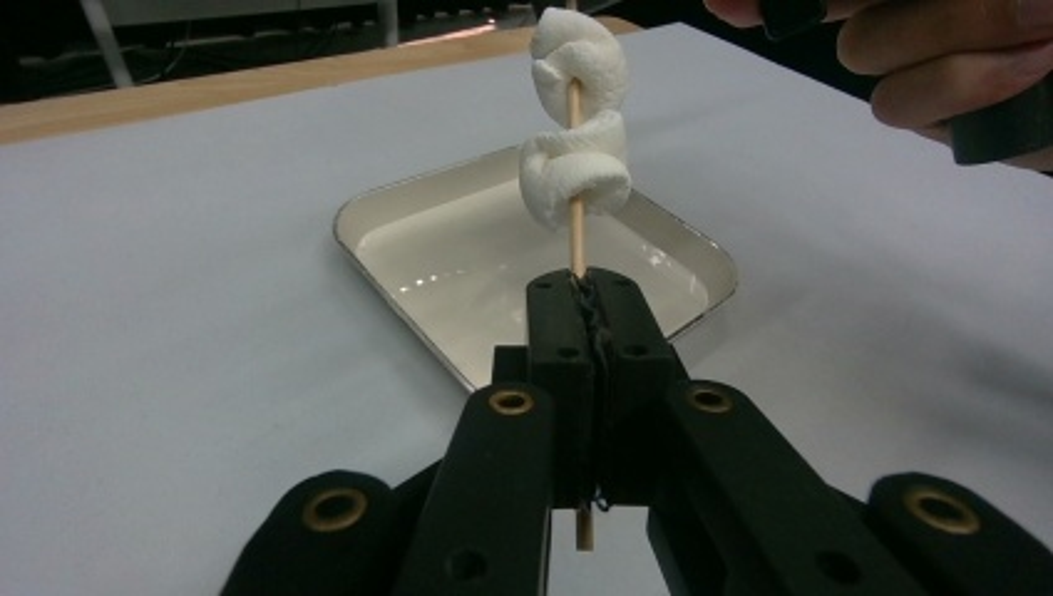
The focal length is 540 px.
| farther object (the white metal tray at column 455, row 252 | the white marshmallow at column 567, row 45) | The white metal tray. |
